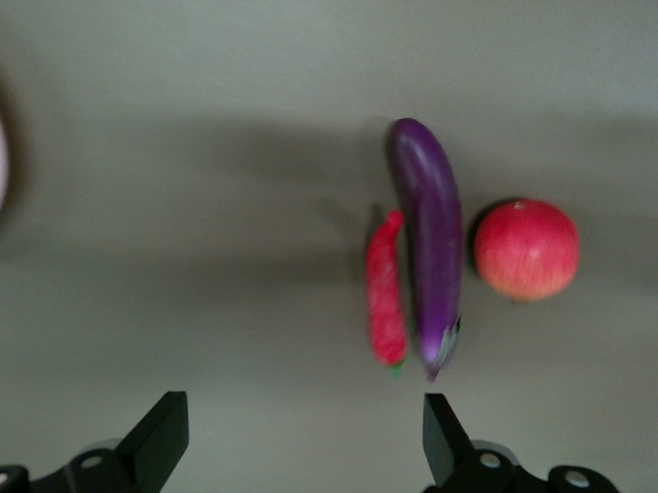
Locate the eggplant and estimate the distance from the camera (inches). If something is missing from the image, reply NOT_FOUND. (432, 236), 12.1 inches
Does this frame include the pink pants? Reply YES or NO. NO.
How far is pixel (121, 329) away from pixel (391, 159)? Approx. 10.4 inches.
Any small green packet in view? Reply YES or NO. NO.
